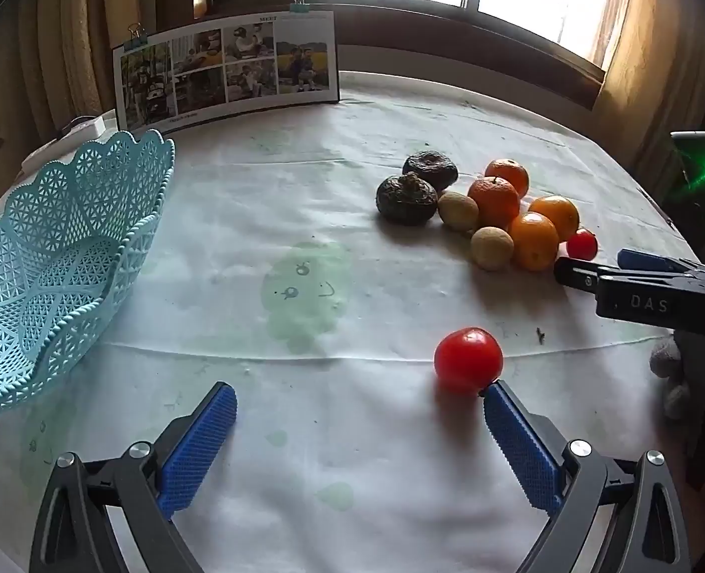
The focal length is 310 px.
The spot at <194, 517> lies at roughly 8 cm from the camera.
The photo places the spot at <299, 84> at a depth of 34 cm.
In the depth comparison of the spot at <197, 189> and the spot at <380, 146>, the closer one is the spot at <197, 189>.
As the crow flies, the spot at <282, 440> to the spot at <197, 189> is 22 cm.
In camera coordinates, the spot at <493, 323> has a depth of 16 cm.
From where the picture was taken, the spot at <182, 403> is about 12 cm away.
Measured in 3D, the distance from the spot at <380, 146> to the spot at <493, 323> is 23 cm.
